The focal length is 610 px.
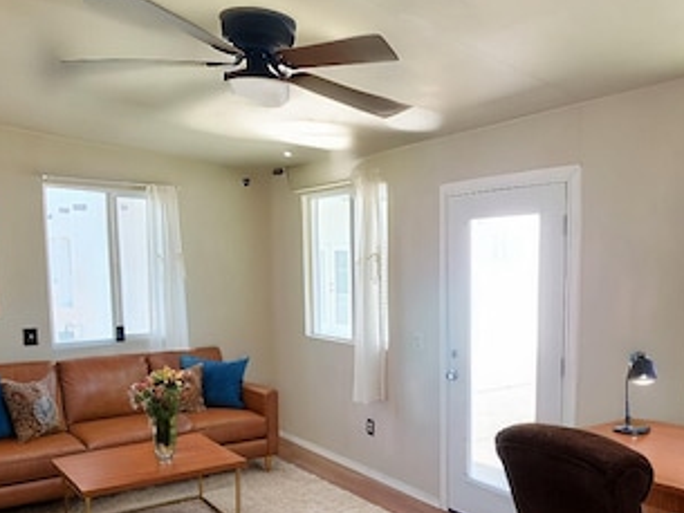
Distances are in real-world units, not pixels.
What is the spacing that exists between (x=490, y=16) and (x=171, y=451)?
294 cm

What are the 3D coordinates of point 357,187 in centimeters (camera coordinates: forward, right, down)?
(456, 16, -48)

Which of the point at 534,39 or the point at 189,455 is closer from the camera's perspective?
the point at 534,39

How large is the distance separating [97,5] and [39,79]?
5.94 ft

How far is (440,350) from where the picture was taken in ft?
13.0

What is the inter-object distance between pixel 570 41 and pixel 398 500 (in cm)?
309

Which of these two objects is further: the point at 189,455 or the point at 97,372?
the point at 97,372

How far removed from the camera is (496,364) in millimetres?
3562

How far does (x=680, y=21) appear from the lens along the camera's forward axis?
2066 millimetres

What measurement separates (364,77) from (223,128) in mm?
1540

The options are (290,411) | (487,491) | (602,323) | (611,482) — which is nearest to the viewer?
(611,482)

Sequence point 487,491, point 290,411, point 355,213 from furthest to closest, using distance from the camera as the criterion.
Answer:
point 290,411 → point 355,213 → point 487,491

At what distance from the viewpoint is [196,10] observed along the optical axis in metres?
2.40

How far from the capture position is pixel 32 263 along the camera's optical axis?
196 inches

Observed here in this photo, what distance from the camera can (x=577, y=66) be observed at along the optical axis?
2582mm

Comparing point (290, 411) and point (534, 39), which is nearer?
point (534, 39)

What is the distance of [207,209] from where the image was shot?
18.8ft

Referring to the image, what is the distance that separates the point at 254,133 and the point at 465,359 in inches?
78.8

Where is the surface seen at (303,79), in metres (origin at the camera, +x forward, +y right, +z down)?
(2.51, -0.11, -0.66)

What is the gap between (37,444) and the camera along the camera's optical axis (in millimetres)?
4257

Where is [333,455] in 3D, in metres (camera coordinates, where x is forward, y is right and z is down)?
(5.10, -0.05, 1.67)

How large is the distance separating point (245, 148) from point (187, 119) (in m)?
0.86

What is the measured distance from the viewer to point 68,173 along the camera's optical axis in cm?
511
